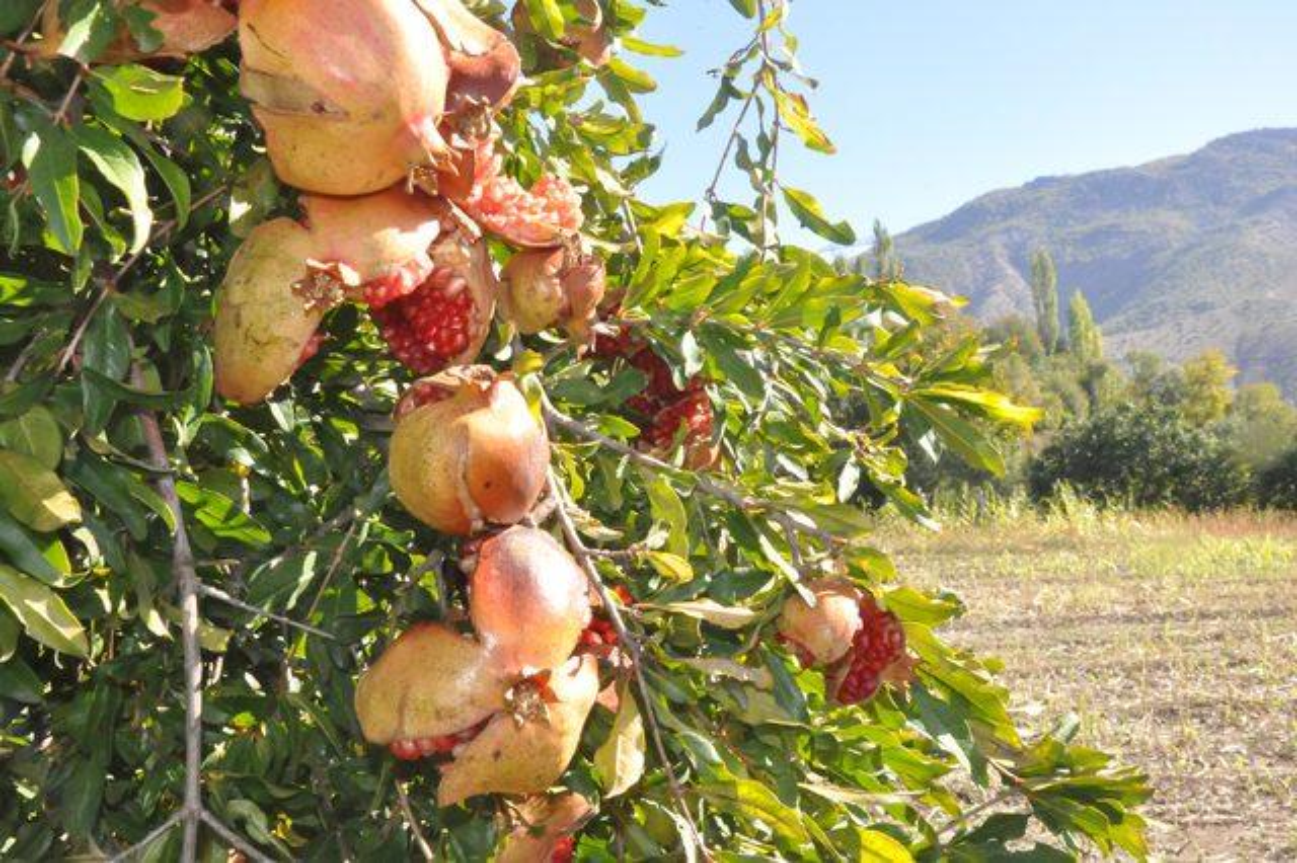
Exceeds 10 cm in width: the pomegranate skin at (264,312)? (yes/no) No.
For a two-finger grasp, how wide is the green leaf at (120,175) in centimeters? 1.6
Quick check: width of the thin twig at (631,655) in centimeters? 0.6
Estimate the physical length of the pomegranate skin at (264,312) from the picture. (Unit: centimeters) 8.6
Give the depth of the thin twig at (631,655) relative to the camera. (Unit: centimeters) 94.0
